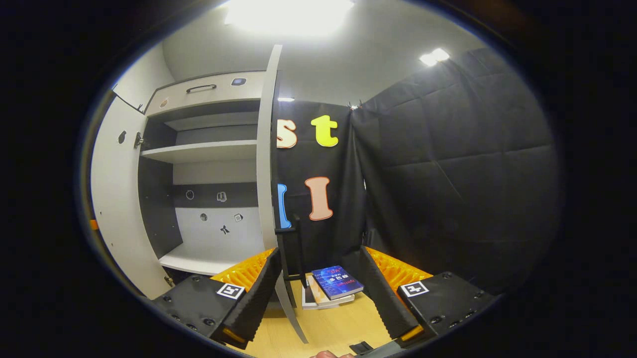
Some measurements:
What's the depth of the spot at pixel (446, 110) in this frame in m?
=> 0.457 meters
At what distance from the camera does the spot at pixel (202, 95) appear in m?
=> 0.307 meters
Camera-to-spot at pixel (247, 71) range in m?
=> 0.353 meters
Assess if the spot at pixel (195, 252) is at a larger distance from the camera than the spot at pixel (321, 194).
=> No
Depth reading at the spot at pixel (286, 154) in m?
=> 0.892 meters
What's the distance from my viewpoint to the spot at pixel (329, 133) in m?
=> 1.025 meters
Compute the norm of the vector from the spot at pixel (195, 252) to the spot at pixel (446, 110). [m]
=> 1.284 meters
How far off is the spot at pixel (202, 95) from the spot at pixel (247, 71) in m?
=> 0.165 meters
